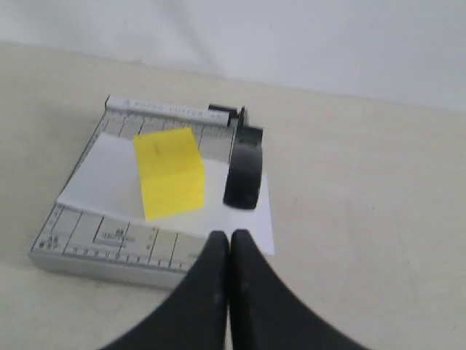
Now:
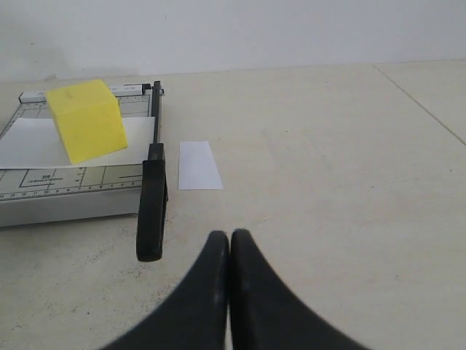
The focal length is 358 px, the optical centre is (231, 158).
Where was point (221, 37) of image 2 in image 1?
[327, 60]
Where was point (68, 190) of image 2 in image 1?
[138, 260]
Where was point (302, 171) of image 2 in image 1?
[382, 278]
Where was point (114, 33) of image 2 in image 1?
[211, 34]
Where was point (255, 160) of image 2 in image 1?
[332, 245]
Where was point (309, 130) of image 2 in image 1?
[400, 214]
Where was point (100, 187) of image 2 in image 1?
[169, 265]
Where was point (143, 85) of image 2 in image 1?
[230, 113]
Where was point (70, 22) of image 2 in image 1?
[168, 14]
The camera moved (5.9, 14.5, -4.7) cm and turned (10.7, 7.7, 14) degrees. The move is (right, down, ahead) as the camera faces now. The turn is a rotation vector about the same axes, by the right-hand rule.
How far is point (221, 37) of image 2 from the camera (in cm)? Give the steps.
In image 1: (327, 60)
Lens distortion: small
Without the rotation = (327, 60) rotated by (-10.7, -7.7, -14) degrees = (258, 117)
Shift in y = 117 − 37 = 80 px
Pixels from centre = 117 − 158 = -41 px
Depth = (focal length × move down − pixels from centre × move ahead) / shift = (358 × 14.5 − (-41) × (-4.7)) / 80 = (5191 − 192.7) / 80 = 4998.3 / 80 = 62.5 cm
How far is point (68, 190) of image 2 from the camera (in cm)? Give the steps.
In image 1: (138, 260)
Lens distortion: small
Without the rotation = (138, 260) rotated by (-10.7, -7.7, -14) degrees = (115, 372)
Shift in y = 372 − 190 = 182 px
Pixels from centre = 372 − 158 = 214 px
Depth = (focal length × move down − pixels from centre × move ahead) / shift = (358 × 14.5 − 214 × (-4.7)) / 182 = (5191 − (-1005.8)) / 182 = 6196.8 / 182 = 34.0 cm
